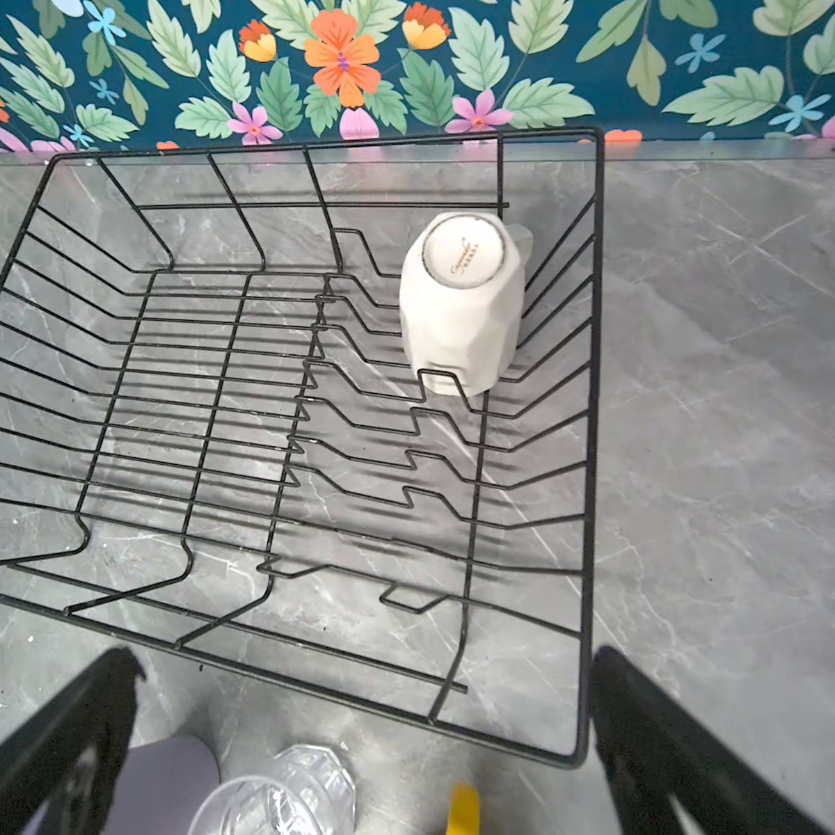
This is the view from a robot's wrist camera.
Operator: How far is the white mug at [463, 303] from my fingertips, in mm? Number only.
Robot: 201
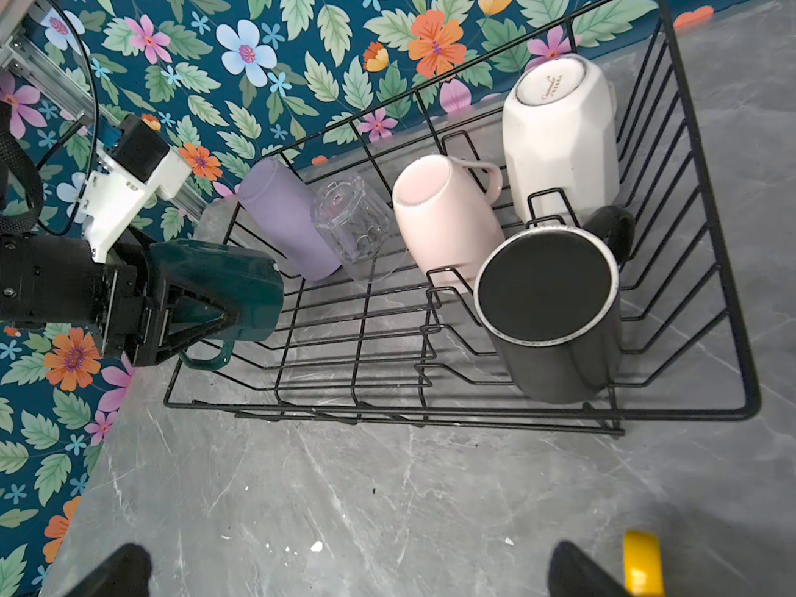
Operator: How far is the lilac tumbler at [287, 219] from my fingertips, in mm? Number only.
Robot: 400
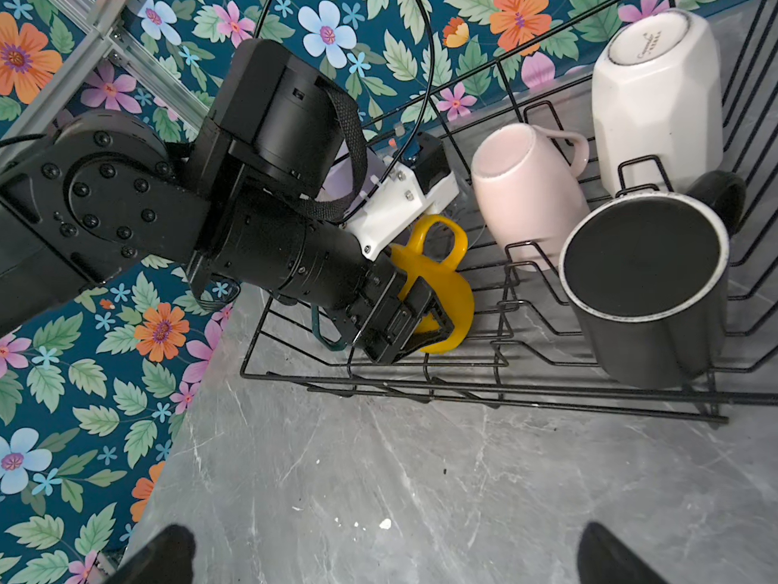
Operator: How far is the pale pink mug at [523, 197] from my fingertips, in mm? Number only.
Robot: 276
